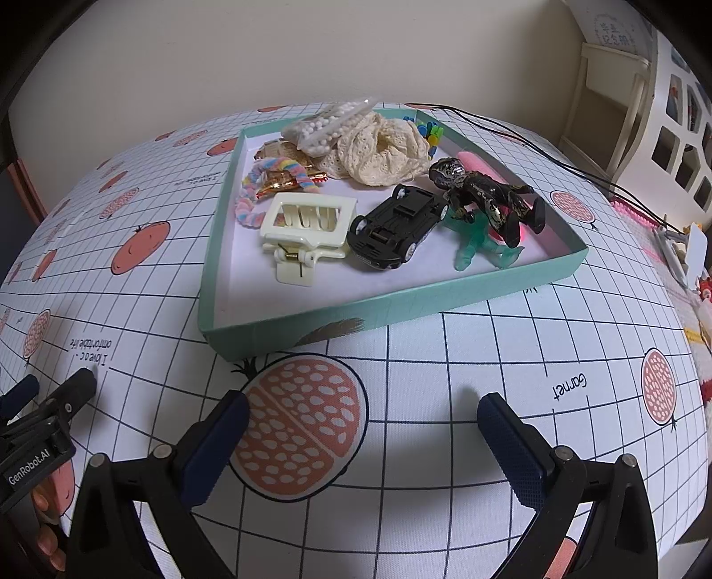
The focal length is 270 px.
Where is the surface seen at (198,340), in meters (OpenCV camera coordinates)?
(-0.089, 0.014, 0.131)

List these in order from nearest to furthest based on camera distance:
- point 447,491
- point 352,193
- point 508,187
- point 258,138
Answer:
point 447,491 → point 508,187 → point 352,193 → point 258,138

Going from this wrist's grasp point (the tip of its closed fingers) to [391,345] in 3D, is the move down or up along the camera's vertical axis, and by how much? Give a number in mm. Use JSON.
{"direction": "up", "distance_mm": 22}

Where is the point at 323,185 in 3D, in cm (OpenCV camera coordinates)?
(-3.1, -10.7, 20.8)

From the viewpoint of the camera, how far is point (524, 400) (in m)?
0.112

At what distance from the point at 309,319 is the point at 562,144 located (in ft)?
2.291

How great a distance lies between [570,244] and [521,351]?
0.094 m

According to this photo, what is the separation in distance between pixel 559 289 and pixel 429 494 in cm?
15.4

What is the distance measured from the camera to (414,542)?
0.079 metres

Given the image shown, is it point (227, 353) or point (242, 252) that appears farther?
point (242, 252)

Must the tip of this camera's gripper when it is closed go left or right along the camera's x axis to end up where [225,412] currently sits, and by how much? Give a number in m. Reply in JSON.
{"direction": "left", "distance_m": 0.050}

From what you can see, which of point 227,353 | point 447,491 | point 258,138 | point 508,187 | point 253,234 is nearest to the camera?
point 447,491

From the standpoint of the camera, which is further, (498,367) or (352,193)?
(352,193)

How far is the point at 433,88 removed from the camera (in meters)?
0.397

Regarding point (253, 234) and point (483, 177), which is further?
point (253, 234)

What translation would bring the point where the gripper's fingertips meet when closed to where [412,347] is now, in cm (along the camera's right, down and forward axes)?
(2.3, -2.0, 0.0)

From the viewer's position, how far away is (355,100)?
18.3cm

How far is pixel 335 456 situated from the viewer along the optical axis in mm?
101

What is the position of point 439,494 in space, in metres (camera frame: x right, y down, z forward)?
(0.032, 0.074, 0.091)

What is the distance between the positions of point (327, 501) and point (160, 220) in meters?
0.270

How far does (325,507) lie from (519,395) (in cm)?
10.2

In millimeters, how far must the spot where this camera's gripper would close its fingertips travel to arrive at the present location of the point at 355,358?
17

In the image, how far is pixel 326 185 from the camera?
20.7cm

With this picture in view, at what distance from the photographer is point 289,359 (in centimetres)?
12.6

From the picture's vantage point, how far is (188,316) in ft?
0.458

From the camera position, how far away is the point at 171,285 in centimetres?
15.4

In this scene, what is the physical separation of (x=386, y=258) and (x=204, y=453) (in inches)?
4.40
